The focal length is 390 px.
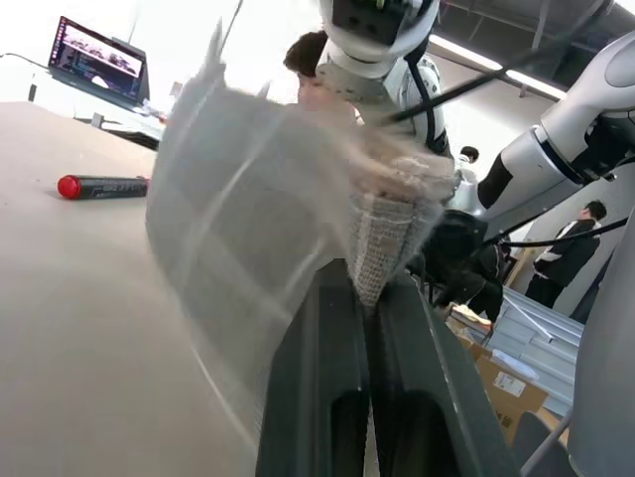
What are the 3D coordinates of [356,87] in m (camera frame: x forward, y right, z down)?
(0.267, 0.026, -0.105)

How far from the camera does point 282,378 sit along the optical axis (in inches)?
2.40

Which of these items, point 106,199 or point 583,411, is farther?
point 106,199

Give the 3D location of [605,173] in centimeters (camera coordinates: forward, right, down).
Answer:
(30.4, 22.6, -5.4)

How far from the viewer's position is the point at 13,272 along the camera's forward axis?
7.30 inches

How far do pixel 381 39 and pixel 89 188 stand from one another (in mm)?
250

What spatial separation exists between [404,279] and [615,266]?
22.3cm

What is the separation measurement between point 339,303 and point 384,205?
19mm

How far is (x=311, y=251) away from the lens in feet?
0.359

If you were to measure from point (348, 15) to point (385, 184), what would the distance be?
0.598 feet

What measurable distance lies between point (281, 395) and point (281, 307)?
0.187ft

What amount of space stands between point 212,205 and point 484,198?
1.008ft

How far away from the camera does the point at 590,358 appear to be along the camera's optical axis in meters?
0.227

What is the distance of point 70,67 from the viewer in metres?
1.325

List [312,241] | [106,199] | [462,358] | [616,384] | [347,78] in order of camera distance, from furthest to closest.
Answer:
[106,199], [347,78], [616,384], [312,241], [462,358]

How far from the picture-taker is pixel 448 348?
64 millimetres

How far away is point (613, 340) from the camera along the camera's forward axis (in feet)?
0.708

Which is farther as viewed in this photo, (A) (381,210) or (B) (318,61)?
(B) (318,61)

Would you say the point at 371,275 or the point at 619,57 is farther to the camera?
the point at 619,57

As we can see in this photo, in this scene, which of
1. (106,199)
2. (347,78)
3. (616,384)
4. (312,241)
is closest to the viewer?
(312,241)

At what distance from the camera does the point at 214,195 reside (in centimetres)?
13.9

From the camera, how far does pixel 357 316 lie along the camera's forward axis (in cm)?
6.7

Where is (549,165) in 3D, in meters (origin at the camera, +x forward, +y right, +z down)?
(0.319, 0.190, -0.063)
